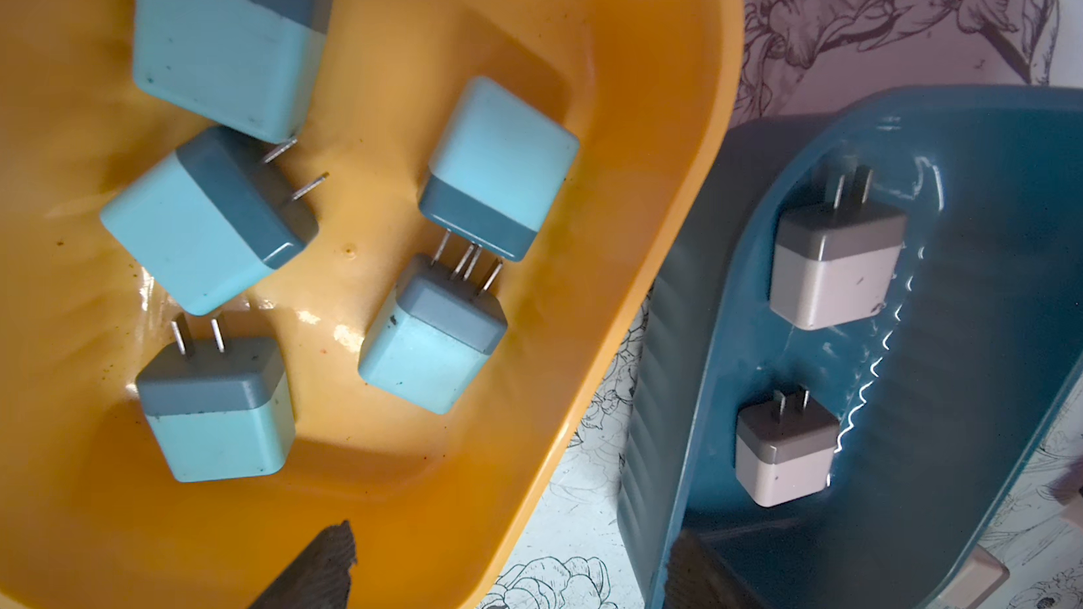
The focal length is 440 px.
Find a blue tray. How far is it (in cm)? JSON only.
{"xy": [1021, 173], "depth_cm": 17.7}
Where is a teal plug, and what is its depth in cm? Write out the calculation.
Position in the image: (215, 398)
Edge pixels: (204, 340), (229, 478)
Apparent size = sqrt((229 - 204)^2 + (478 - 340)^2) = 140 px
Real size ≈ 5.0 cm
Depth = focal length * real size / apparent size = 440 * 5.0 / 140 = 15.7 cm
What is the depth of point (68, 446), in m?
0.15
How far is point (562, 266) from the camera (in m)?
0.17
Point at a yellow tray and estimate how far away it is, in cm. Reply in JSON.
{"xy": [596, 12], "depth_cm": 14.9}
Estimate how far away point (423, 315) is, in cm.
15.7
